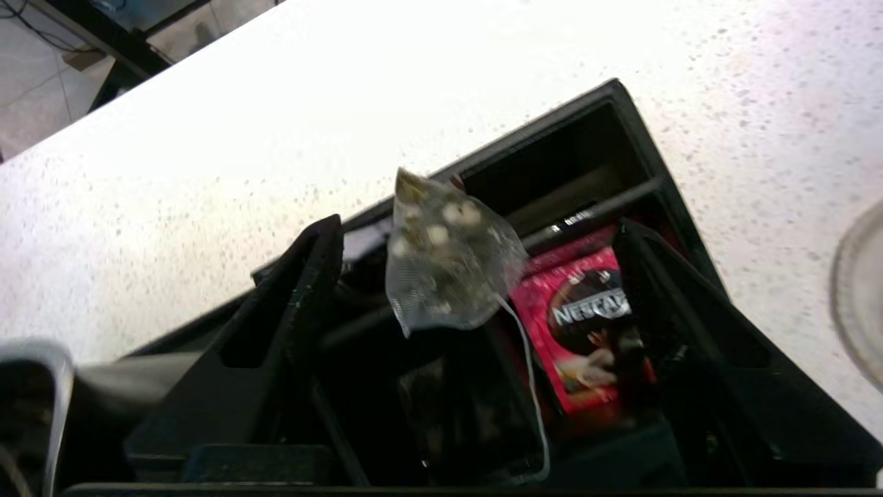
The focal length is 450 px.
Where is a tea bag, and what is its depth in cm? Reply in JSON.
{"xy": [445, 258], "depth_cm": 14.8}
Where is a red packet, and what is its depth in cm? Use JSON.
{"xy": [586, 324], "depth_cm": 19.0}
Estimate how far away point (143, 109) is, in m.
0.33
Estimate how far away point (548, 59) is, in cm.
26.6
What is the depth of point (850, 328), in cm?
21.4
